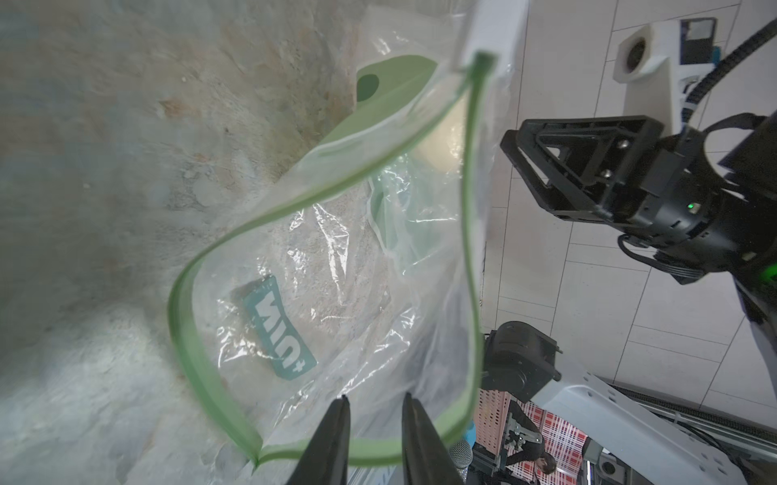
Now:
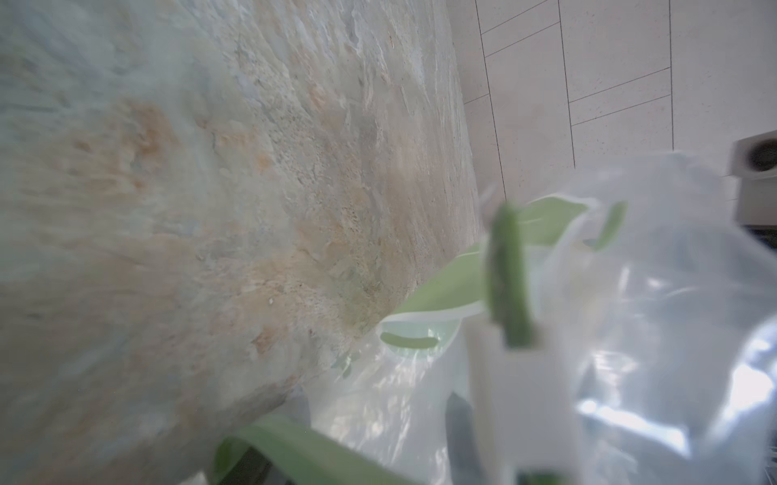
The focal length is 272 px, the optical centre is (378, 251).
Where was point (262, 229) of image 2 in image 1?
[180, 8]
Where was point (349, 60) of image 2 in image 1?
out of view
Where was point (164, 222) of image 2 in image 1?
out of view
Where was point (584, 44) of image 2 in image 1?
out of view
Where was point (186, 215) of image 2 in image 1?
out of view
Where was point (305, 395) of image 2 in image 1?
[214, 175]
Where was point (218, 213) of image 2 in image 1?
out of view
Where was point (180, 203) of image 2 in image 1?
out of view
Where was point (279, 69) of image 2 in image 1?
out of view
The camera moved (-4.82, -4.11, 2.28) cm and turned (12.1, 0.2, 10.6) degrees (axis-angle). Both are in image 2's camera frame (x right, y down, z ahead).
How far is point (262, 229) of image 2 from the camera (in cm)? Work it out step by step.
In image 1: (180, 8)
Lens distortion: small, but non-square pixels can throw off triangulation
Depth by eye ≈ 9.5 cm
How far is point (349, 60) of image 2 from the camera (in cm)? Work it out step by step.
In image 1: out of view, so can't triangulate
Depth by eye ≈ 15.8 cm
